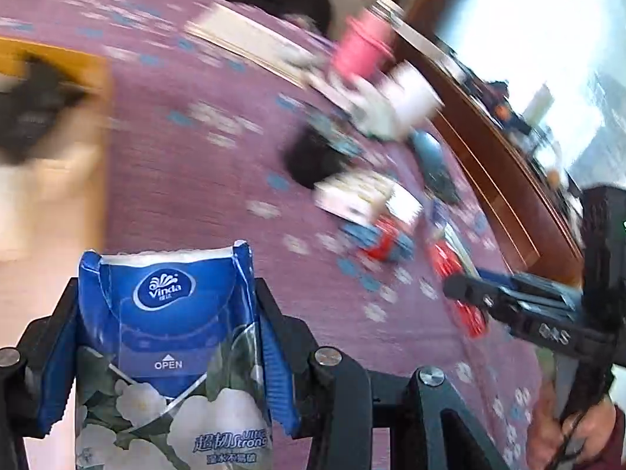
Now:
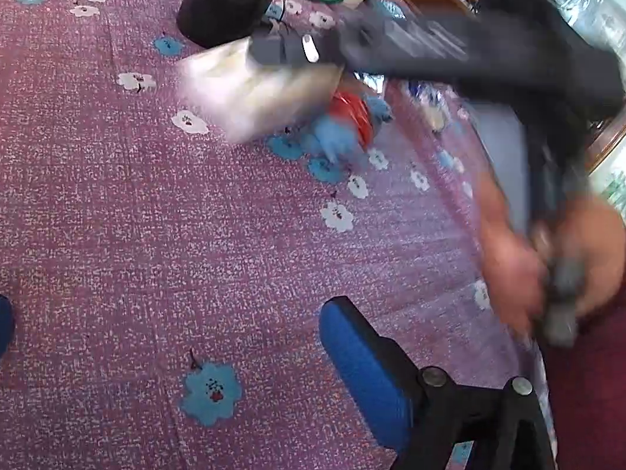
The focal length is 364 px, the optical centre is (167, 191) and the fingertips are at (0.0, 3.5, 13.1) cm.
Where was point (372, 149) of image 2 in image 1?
[400, 269]
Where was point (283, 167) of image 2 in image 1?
[345, 279]
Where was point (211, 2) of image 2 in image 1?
[313, 156]
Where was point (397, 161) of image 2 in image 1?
[416, 278]
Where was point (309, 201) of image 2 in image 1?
[359, 302]
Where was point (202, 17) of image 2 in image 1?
[303, 164]
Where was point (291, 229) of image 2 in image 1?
[348, 318]
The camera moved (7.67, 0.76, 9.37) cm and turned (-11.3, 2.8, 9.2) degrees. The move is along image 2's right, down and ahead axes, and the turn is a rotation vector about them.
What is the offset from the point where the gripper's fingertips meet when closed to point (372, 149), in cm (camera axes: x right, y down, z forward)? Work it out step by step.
Same point in image 1: (400, 269)
Lens distortion: too large to triangulate
Depth ≈ 22.0 cm
Right of the camera ≈ 14.1 cm
Down from the camera ≈ -2.9 cm
From the fingertips = (right, down, depth) - fingertips = (14.1, -2.9, 22.0) - (0.0, 3.5, 13.1) = (14.1, -6.4, 8.9) cm
Would closing now pinch that exact spot? no
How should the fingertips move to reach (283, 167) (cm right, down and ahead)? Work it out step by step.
Same point in image 1: (345, 279)
Lens distortion: too large to triangulate
Depth ≈ 18.5 cm
Right of the camera ≈ 6.1 cm
Down from the camera ≈ -1.3 cm
From the fingertips = (right, down, depth) - fingertips = (6.1, -1.3, 18.5) - (0.0, 3.5, 13.1) = (6.1, -4.8, 5.4) cm
Would closing now pinch that exact spot? no
